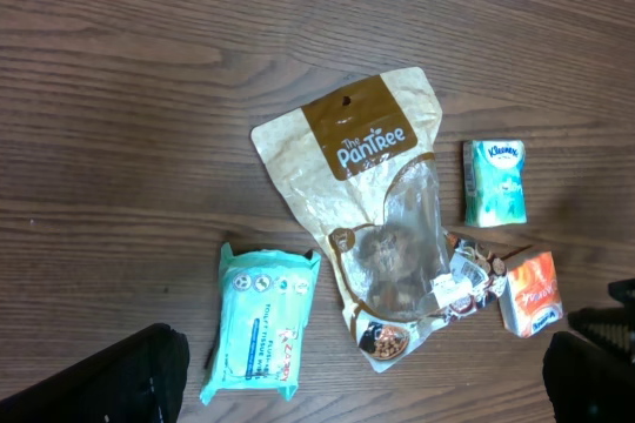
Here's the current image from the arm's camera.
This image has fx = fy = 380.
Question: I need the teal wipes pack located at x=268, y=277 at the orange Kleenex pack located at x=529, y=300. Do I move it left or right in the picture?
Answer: right

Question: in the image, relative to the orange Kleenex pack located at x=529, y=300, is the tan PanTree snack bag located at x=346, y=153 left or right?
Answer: left

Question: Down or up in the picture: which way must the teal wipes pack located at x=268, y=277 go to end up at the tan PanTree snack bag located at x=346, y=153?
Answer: up

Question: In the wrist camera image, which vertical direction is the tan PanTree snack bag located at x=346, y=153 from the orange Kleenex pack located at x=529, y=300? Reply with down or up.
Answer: up

